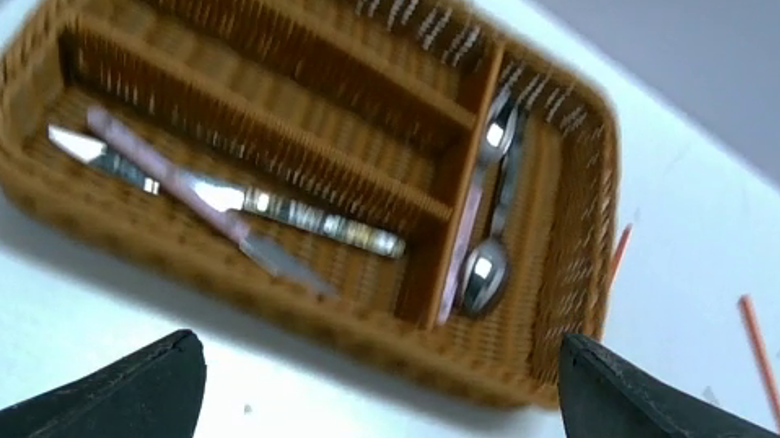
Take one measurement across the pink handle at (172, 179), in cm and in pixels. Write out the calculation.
True size ≈ 11.9 cm
Edges: (88, 112), (246, 238)
Size in the image = √((246 - 88)² + (238 - 112)²) = 202 px
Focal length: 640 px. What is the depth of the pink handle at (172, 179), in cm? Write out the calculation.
Depth = focal length × true size / size in the image = 640 × 11.9 / 202 = 37.7 cm
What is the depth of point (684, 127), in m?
0.689
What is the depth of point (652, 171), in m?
0.635
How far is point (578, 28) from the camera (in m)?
0.654
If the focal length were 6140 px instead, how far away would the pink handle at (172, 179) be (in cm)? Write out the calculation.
Depth = focal length × true size / size in the image = 6140 × 11.9 / 202 = 361.7 cm
